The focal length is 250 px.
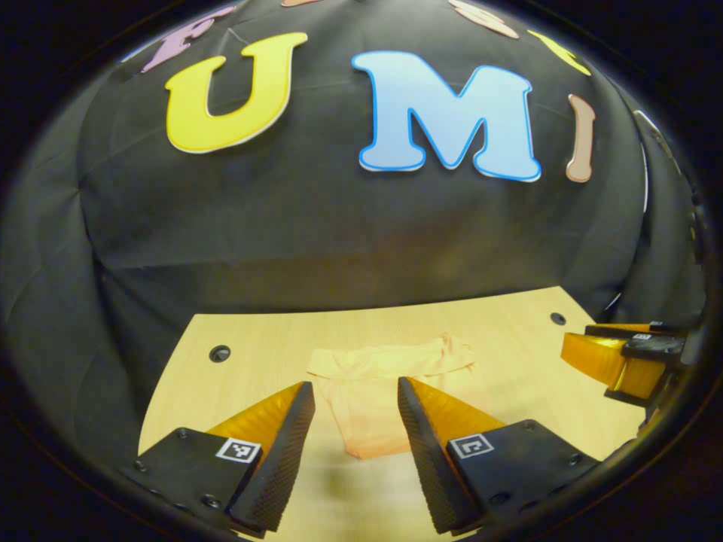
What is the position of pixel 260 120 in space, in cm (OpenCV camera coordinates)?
(-18.4, -32.4, 33.8)

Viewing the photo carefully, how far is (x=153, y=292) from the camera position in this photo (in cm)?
55.4

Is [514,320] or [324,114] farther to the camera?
[514,320]

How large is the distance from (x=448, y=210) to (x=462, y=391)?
0.429 metres

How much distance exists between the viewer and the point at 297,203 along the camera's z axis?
1.504ft

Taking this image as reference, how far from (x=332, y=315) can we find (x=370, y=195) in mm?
358

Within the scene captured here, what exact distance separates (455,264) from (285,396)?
53.7cm

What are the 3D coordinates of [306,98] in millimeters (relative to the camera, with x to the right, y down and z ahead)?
(-98, -365, 328)

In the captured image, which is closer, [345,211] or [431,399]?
[431,399]

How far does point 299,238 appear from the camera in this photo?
19.87 inches

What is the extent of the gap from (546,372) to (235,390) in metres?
0.716

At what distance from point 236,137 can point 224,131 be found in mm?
34

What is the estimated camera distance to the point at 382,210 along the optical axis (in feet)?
1.563

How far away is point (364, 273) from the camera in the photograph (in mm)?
570

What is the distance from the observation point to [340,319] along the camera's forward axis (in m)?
0.606

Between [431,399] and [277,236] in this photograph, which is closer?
[431,399]

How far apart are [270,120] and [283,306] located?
51.4 centimetres

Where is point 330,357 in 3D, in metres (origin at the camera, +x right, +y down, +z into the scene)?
(-0.068, 0.218, 0.496)

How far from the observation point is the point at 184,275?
0.534 metres

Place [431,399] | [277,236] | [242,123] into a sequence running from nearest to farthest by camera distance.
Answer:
[431,399], [242,123], [277,236]

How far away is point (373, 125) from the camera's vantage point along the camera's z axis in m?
0.367

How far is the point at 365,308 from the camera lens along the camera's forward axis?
0.642m

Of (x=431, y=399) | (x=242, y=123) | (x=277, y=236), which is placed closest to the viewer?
(x=431, y=399)
